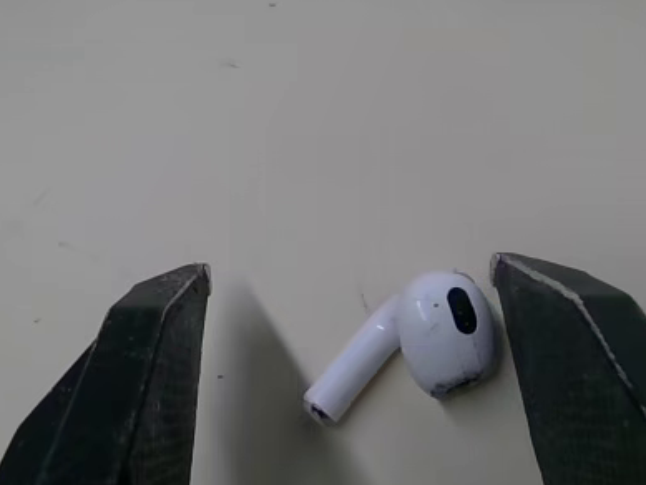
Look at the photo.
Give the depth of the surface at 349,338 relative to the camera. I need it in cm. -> About 10.8 centimetres.
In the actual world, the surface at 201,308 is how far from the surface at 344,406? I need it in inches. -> Around 1.1 inches.
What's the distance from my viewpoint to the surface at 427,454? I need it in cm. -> Roughly 9.9 centimetres from the viewpoint.
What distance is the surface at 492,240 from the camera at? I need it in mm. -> 108 millimetres, roughly.
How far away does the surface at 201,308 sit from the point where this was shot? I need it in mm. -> Around 99 millimetres.
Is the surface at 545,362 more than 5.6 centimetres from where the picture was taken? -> Yep.
